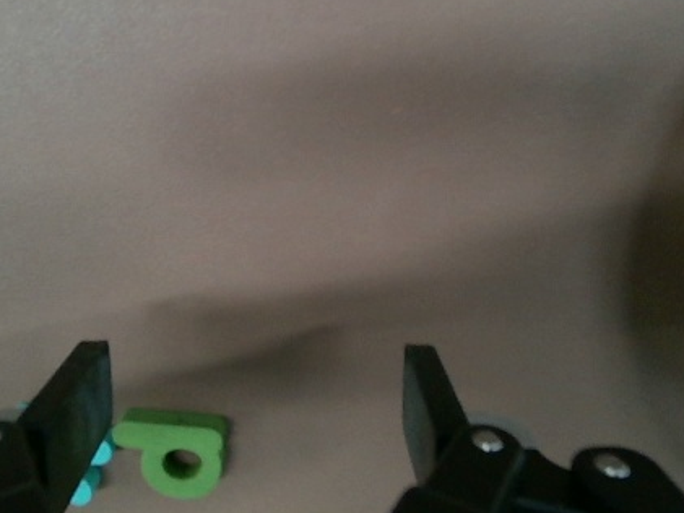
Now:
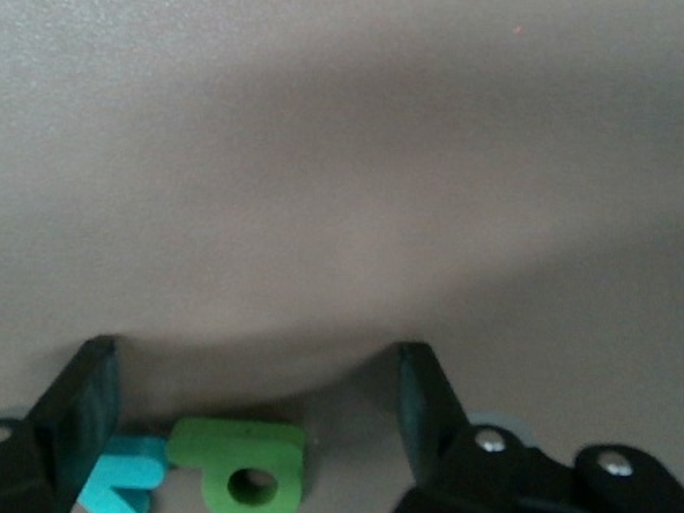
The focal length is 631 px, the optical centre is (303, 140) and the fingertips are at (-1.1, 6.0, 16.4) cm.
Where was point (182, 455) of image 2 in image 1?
[126, 438]
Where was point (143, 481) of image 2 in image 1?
[95, 459]
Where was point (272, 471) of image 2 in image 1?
[198, 452]
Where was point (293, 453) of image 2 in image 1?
[215, 438]
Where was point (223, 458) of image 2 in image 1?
[159, 441]
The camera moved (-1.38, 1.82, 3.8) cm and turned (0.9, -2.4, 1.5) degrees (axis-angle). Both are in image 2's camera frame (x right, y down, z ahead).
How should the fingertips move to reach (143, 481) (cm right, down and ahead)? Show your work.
Match in image 1: (95, 459)
Lens distortion: small, but the shift is too small to rely on once the turn is undone
Depth by eye ≈ 14.8 cm
Right of the camera = (x - centre x) × depth / focal length = (143 - 303) × 14.8 / 631 = -3.8 cm
Down from the camera = (y - centre y) × depth / focal length = (481 - 140) × 14.8 / 631 = 8.0 cm
From the fingertips = (right, down, depth) - fingertips = (-3.8, 8.0, 14.8) - (-1.1, 6.0, 16.4) = (-2.7, 2.0, -1.6) cm
Is that point where the fingertips would close? no
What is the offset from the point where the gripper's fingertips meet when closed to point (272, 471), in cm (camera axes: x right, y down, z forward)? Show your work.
Match in image 1: (198, 452)
Lens distortion: small
With the camera's turn undone = (198, 452) rotated by (-0.9, 2.4, -1.5) degrees = (233, 465)
Parallax in x = 233 - 272 = -39 px
Pixels from centre = 233 - 303 = -70 px
Depth = (focal length × move right - pixels from centre × move ahead) / parallax = (631 × (-1.38) - (-70) × 3.8) / (-39) = (-870.78 - (-266)) / (-39) = -604.78 / (-39) = 15.5 cm
Right of the camera = (x - centre x) × depth / focal length = (272 - 303) × 15.5 / 631 = -0.8 cm
Down from the camera = (y - centre y) × depth / focal length = (471 - 140) × 15.5 / 631 = 8.1 cm
From the fingertips = (right, down, depth) - fingertips = (-0.8, 8.1, 15.5) - (-1.1, 6.0, 16.4) = (0.3, 2.1, -0.9) cm
Is that point where the fingertips would close? no
